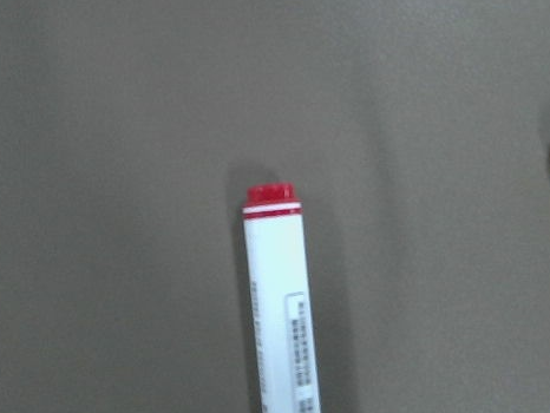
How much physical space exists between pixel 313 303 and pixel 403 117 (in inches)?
2.33

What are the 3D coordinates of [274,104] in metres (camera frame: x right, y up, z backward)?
(0.000, 0.029, -0.156)

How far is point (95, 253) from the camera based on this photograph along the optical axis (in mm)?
153

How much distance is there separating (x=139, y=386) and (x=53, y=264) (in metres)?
0.04

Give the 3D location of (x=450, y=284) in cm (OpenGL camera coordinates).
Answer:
(5.0, -2.2, -15.7)

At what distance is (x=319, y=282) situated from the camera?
15.6 centimetres

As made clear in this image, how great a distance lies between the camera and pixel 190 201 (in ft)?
0.51

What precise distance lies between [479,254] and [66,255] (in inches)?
4.60

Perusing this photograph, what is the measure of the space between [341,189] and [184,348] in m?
0.06

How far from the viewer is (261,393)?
0.15 m

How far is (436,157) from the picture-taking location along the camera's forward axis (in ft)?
0.52

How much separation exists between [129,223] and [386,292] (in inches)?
2.96

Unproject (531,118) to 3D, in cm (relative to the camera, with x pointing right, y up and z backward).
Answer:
(7.4, 2.5, -15.9)

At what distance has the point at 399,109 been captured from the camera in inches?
6.21

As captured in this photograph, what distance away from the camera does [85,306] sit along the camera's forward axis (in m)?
0.15

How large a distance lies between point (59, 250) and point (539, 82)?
0.478 feet

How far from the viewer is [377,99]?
15.8 cm

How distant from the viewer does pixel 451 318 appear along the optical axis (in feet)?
0.51
